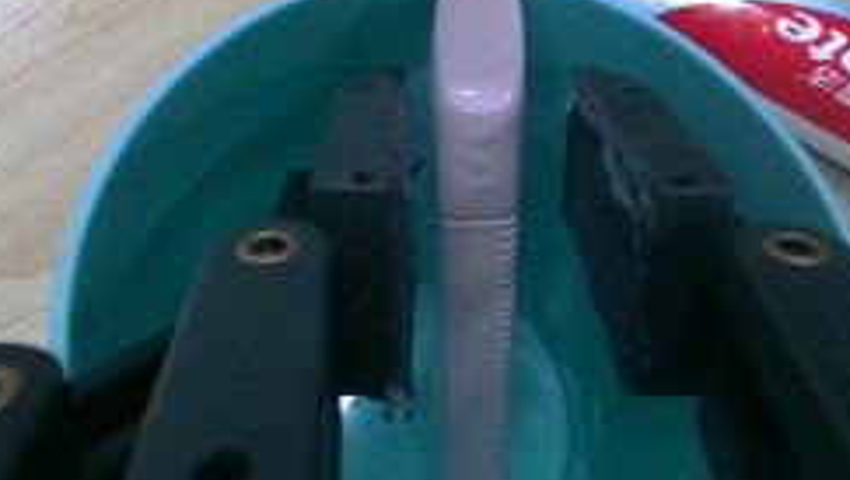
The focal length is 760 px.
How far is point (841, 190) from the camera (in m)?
0.211
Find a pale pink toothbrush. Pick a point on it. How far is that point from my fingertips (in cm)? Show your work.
Where the fingertips would meet: at (508, 157), depth ≈ 11.2 cm
Pale pink toothbrush: at (480, 75), depth ≈ 8.9 cm
Forward = object depth - fingertip depth = 8.9 - 11.2 = -2.3 cm
Right of the fingertips ≈ -0.5 cm
Down from the fingertips ≈ -1.0 cm
Total distance = √(forward² + right² + down²) = √((-2.3)² + (-0.5)² + (-1.0)²) = 2.6 cm
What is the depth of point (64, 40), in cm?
20.7
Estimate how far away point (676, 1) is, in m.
0.207
